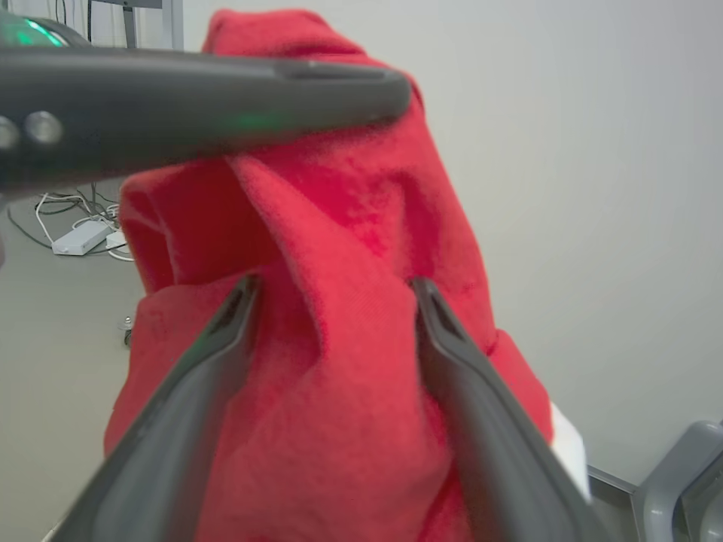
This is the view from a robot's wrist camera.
Operator: Please report the distance between the lens and the garment at x=342, y=226. A rough figure will do.
Robot: About 8 cm.
Operator: Please report the distance between the lens and the point at x=462, y=253. A rough figure will do.
Robot: About 10 cm.
Operator: Please report the distance between the lens and the point at x=720, y=69. A rough figure will do.
Robot: About 37 cm.
Operator: Please report the distance between the lens and the point at x=633, y=456. A rough figure will do.
Robot: About 56 cm.
Operator: Please report the distance between the lens and the point at x=671, y=410. A rough figure will do.
Robot: About 52 cm.
Operator: Please report the distance between the lens and the point at x=606, y=111. A rough figure will do.
Robot: About 43 cm.
